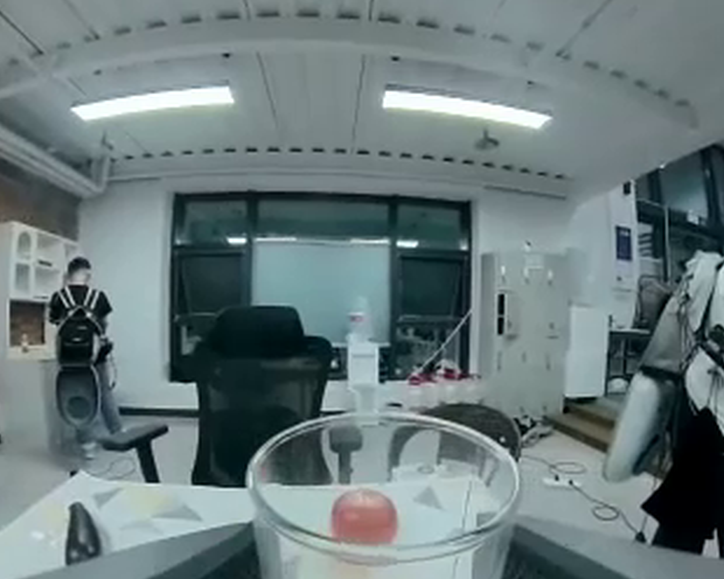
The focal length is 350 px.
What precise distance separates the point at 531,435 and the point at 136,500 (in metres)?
3.30

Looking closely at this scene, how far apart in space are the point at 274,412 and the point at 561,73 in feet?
9.12

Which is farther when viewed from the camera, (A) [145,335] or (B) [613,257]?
(B) [613,257]

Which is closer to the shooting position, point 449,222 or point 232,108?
point 232,108

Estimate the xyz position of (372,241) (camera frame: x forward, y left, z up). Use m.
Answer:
(4.303, -0.125, 0.585)

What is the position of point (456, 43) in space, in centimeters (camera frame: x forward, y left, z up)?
(208.0, -58.9, 162.1)

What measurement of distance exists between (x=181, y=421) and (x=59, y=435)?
1283 mm

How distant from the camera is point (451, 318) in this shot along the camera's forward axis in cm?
426.1

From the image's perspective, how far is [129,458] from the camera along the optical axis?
7.388 ft

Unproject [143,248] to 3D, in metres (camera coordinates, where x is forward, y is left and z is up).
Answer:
(3.693, 2.454, 0.524)

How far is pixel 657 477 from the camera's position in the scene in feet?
5.92

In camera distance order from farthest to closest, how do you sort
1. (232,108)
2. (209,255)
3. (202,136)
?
1. (209,255)
2. (202,136)
3. (232,108)

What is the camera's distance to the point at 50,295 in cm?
281.4

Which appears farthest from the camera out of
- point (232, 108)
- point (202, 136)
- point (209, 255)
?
point (209, 255)

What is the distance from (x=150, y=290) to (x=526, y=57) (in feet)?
13.36

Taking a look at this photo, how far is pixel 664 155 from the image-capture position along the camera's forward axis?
2.97 m

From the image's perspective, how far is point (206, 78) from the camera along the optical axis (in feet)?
8.33

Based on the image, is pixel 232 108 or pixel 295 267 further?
pixel 295 267

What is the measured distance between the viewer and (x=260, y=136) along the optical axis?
3537mm

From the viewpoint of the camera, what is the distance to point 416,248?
171.01 inches

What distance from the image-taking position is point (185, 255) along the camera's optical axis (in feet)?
13.28

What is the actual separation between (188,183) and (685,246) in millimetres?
7407

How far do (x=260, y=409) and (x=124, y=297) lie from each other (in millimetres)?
3348
